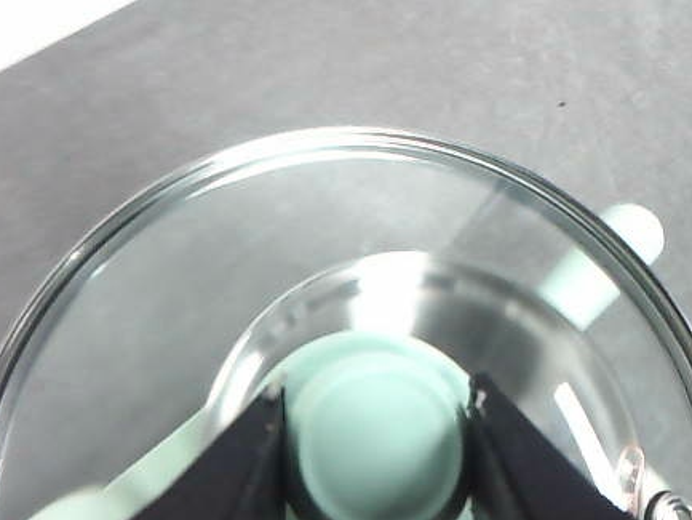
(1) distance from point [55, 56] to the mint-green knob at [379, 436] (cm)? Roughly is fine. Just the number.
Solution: 50
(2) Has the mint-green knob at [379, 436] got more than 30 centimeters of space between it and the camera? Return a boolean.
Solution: False
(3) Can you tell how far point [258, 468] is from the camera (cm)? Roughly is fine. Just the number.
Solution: 10
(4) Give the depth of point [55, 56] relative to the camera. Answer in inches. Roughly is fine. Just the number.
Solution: 21
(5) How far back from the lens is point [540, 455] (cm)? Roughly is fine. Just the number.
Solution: 9
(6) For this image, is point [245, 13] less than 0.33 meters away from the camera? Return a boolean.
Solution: False
